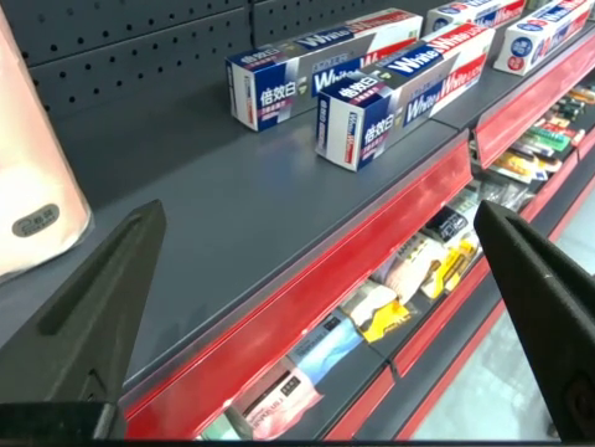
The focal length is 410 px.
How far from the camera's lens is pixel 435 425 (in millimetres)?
1050

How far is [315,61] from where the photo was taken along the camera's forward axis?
377 millimetres

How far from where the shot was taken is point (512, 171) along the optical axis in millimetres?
976

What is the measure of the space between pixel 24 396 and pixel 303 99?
0.360 metres

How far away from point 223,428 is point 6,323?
13.87 inches

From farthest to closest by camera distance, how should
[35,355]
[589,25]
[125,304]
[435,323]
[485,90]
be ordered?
1. [435,323]
2. [589,25]
3. [485,90]
4. [125,304]
5. [35,355]

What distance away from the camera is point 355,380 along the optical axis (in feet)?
2.086

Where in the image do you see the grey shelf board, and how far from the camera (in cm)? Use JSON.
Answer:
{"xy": [217, 236], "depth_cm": 28.0}

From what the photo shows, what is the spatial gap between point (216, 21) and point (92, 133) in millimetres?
213

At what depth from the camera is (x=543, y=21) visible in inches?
18.33

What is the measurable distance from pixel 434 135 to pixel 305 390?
398mm

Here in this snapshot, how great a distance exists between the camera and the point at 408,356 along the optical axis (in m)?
0.685

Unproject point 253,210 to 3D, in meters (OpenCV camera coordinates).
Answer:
(-0.032, -0.010, 0.298)

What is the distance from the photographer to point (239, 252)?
267mm

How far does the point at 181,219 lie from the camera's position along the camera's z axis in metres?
0.295

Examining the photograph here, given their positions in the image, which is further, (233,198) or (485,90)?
(485,90)

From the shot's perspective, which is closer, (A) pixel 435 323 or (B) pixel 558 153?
(A) pixel 435 323

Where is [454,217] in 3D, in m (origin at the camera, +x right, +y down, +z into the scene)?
(0.283, -0.010, 0.742)
